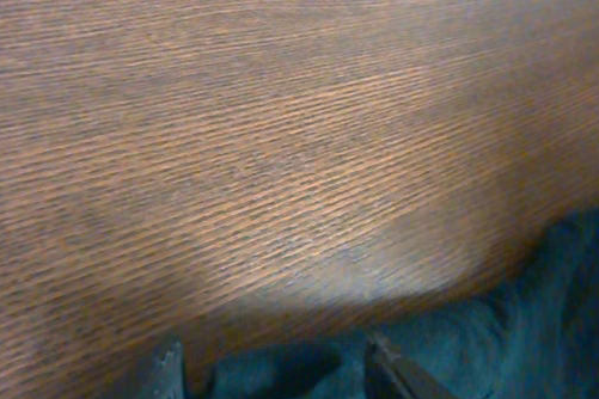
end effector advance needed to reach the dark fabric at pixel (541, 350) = 0.05 m
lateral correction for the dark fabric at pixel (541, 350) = right
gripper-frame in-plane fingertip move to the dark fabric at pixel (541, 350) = 0.11 m to the right and 0.05 m down
